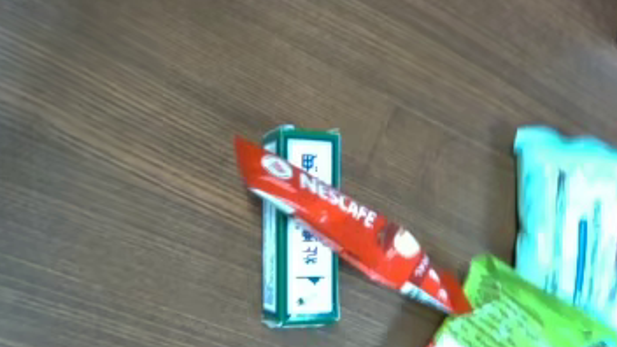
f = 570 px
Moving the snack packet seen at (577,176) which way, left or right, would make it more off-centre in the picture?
right

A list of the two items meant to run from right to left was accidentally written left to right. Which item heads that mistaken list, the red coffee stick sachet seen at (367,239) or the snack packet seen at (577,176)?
the red coffee stick sachet

